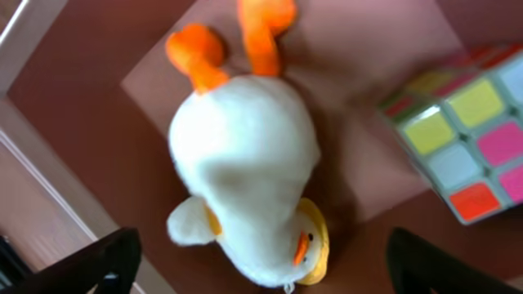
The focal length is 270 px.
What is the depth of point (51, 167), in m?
0.132
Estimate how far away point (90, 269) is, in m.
0.068
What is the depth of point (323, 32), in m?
0.160
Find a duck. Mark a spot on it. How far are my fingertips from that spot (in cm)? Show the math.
Where the fingertips would meet: at (258, 243), depth ≈ 9.5 cm
Duck: at (243, 148), depth ≈ 12.2 cm
Forward = object depth - fingertip depth = 12.2 - 9.5 = 2.7 cm
Right of the fingertips ≈ -0.7 cm
Down from the fingertips ≈ -3.4 cm
Total distance = √(forward² + right² + down²) = √(2.7² + (-0.7)² + (-3.4)²) = 4.4 cm
